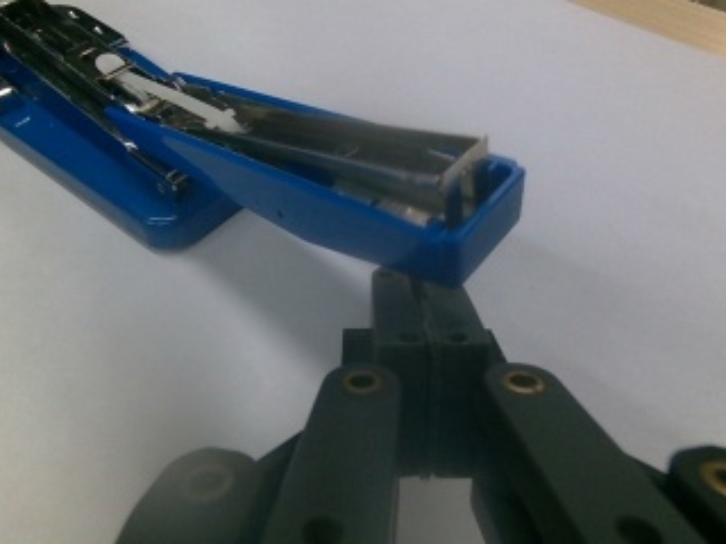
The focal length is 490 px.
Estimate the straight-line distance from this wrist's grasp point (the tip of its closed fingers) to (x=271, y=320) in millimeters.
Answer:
40

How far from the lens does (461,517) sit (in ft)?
0.343

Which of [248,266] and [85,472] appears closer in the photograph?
[85,472]

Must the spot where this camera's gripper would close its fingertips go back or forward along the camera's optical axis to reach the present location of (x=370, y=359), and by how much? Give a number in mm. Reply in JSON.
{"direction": "back", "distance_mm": 30}

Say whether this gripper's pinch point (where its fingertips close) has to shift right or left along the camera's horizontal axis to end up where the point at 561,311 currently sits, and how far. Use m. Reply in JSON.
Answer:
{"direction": "right", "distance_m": 0.045}

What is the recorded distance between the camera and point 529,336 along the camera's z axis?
0.131 metres

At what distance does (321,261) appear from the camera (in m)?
0.144

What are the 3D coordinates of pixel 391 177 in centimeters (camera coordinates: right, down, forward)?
(0.5, -1.5, 7.8)

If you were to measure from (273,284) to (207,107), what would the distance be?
0.050m

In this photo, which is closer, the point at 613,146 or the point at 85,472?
the point at 85,472

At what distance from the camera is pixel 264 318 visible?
13.2 centimetres

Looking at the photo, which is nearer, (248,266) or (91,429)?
(91,429)

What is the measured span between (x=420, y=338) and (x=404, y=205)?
0.021 metres

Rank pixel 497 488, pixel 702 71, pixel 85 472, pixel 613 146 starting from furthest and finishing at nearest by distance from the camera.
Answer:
pixel 702 71 → pixel 613 146 → pixel 85 472 → pixel 497 488

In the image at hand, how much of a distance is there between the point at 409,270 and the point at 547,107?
0.470ft

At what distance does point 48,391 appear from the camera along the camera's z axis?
0.390 ft

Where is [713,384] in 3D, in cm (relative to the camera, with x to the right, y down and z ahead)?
(8.9, 2.9, 12.4)

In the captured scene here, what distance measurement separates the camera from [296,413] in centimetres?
11.7

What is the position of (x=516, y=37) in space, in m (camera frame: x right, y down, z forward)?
(0.069, -0.107, 0.222)

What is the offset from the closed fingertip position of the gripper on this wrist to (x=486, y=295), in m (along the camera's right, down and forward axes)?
(0.025, 0.000, 0.026)

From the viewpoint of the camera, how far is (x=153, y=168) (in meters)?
0.140

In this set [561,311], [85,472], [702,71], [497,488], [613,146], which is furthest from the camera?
[702,71]

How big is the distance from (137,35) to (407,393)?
21.3 centimetres

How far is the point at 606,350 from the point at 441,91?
119mm

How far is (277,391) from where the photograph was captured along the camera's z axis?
0.120 m

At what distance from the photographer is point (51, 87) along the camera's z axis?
157 millimetres

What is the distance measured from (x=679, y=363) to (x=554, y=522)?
3.97 inches
